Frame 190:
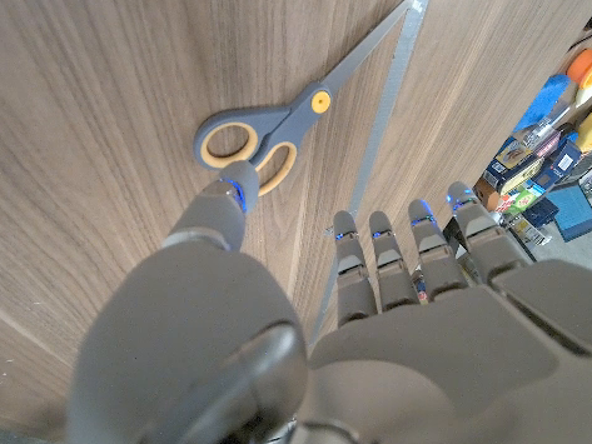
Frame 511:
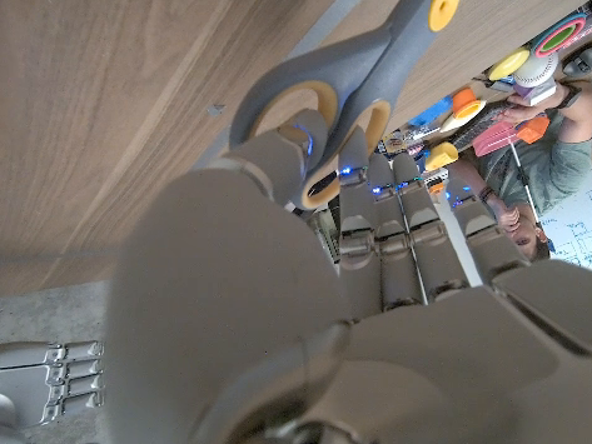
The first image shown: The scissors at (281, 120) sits 22.9 centimetres from the camera.
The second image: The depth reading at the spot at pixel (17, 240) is 42.4 centimetres.
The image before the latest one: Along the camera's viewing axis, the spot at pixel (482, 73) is 28.8 centimetres out.
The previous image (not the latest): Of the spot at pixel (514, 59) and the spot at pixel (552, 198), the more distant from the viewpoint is the spot at pixel (552, 198).
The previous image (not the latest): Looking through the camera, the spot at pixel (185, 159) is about 23.4 centimetres away.
